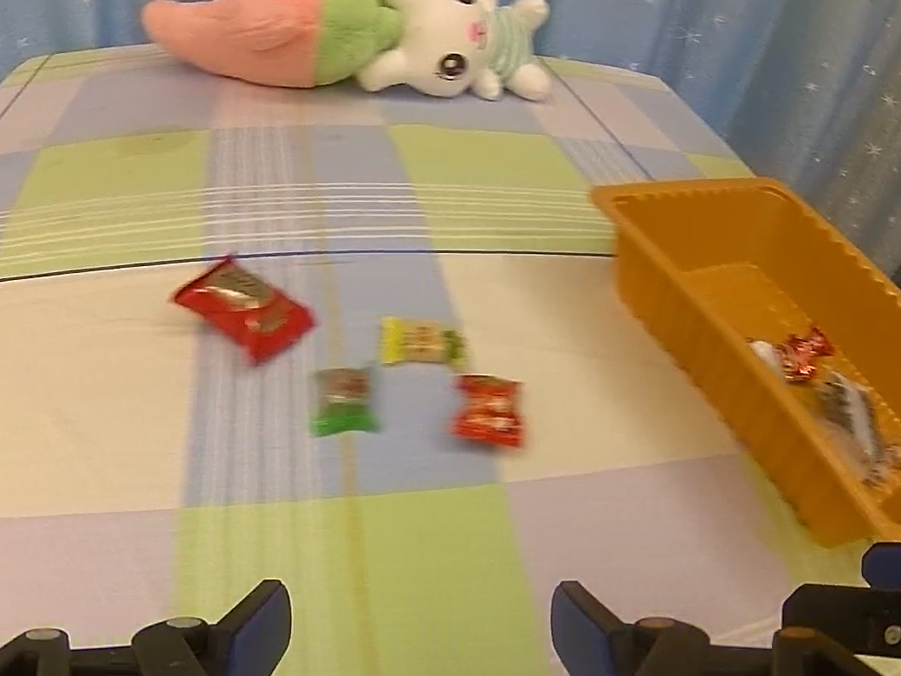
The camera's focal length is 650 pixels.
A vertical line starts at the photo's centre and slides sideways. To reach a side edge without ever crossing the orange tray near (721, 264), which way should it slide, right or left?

left

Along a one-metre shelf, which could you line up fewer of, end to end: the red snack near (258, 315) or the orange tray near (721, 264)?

the orange tray

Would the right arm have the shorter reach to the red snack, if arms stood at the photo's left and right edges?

no

